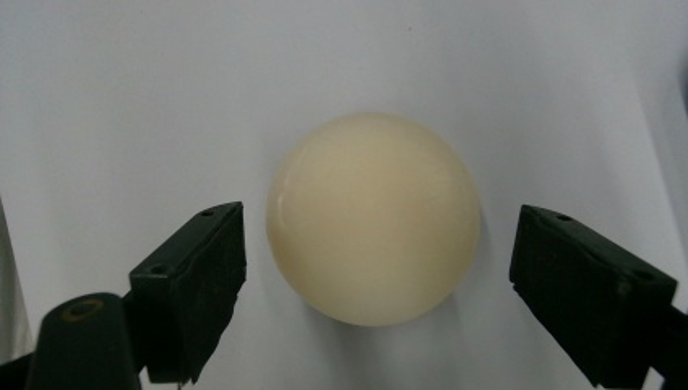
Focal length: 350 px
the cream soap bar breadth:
2.5 inches
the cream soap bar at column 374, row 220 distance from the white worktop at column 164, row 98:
4.0 inches
